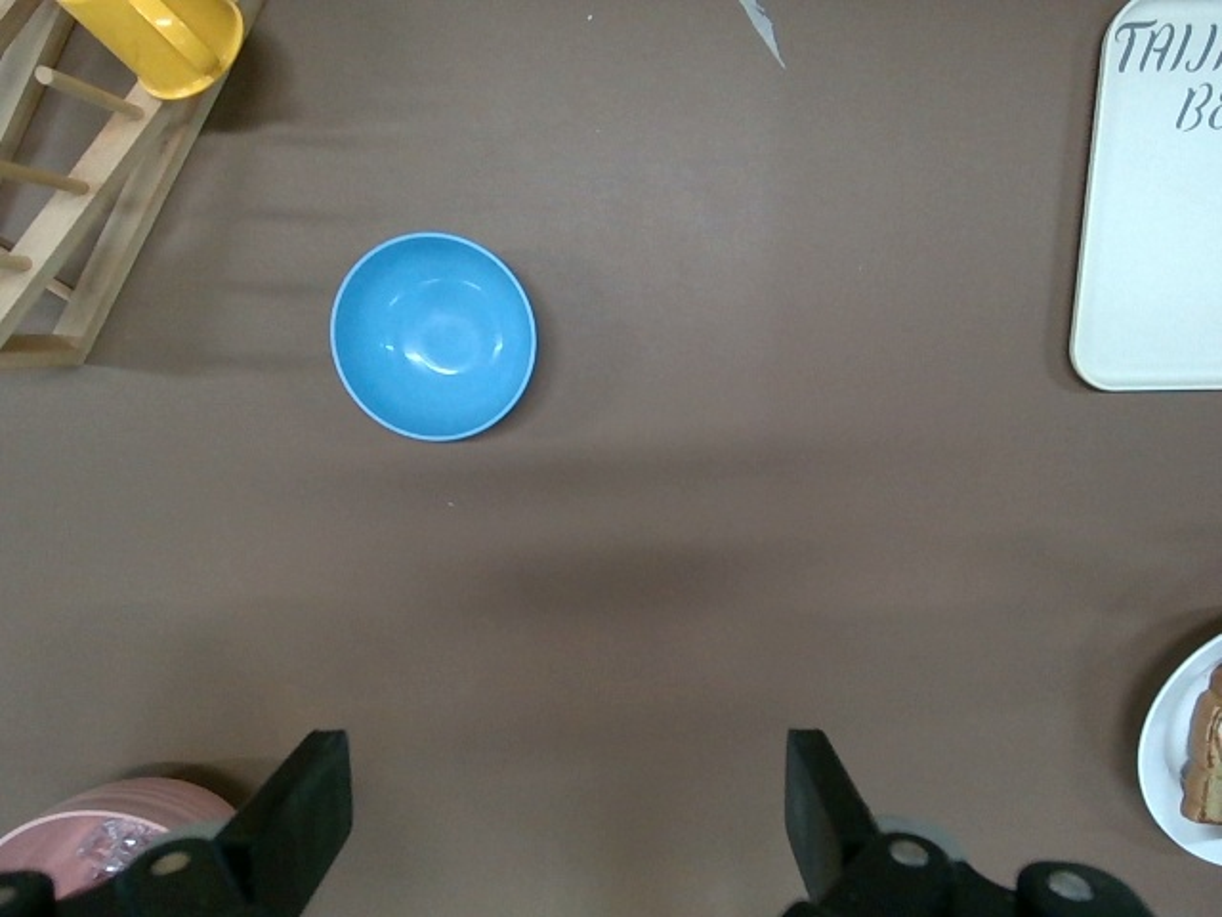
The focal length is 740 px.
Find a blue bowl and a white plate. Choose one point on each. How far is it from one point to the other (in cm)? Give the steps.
Blue bowl: pixel (430, 316), depth ≈ 51.5 cm
White plate: pixel (1165, 734), depth ≈ 58.7 cm
Gap in the image plane ≈ 65.3 cm
Depth gap = 58.7 - 51.5 = 7.2 cm
Straight-line distance = √(gap in the image plane² + depth gap²) = √(65.3² + 7.2²) = 65.7 cm
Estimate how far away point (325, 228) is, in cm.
51.4
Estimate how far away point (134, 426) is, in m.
0.54
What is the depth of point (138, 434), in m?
0.54
